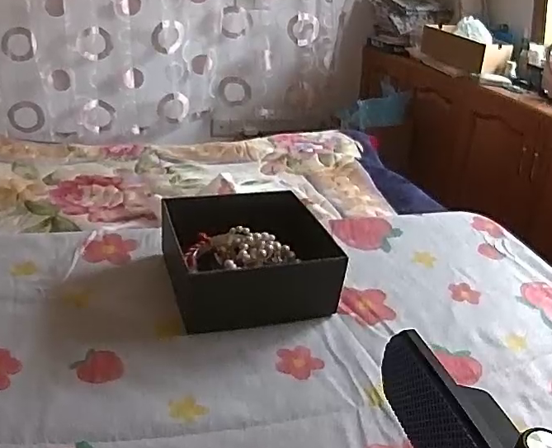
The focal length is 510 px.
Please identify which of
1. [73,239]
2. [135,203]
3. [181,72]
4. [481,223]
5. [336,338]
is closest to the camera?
[336,338]

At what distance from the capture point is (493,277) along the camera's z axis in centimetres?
49.3

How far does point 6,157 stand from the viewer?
1.260m

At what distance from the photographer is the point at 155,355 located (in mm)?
352

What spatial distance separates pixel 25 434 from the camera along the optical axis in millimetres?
267

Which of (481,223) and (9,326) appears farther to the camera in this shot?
(481,223)

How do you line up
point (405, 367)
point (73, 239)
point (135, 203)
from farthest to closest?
point (135, 203)
point (73, 239)
point (405, 367)

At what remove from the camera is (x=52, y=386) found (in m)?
0.307

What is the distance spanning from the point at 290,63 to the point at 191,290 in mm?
2060

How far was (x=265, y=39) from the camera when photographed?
7.129ft

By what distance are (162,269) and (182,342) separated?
10.1cm

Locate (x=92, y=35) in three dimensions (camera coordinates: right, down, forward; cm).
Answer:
(-74.4, -78.7, 191.1)

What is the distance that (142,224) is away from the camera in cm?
106.8

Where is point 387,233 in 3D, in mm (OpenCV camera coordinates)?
(125, 11, 559)

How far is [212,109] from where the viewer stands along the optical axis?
2252mm

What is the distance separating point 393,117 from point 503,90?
0.521 meters

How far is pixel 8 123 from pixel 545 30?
2334 mm

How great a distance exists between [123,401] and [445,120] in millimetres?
1860

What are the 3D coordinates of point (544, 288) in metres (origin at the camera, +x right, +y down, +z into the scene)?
(0.286, 0.069, 0.481)

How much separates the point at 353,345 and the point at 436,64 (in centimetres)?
182.2

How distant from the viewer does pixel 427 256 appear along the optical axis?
522 millimetres

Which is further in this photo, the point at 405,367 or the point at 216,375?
the point at 216,375

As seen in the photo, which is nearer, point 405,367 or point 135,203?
point 405,367
